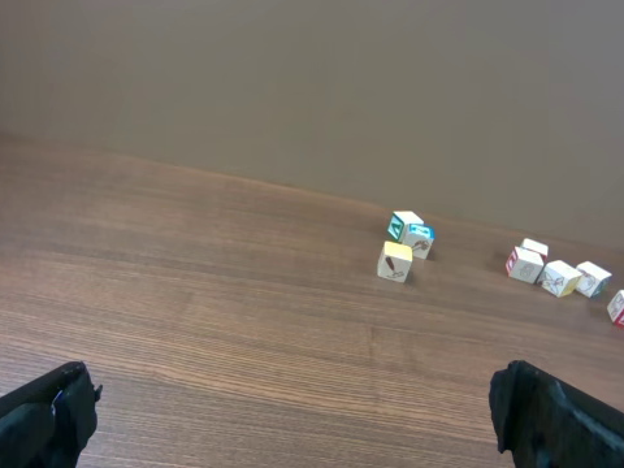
Q: From this vantage point, how far off is the cream cube at column 395, row 255 in mm?
A: 453 mm.
Q: Which direction, left or right, aligns the end effector with the cream cube at column 395, row 255?
A: Right.
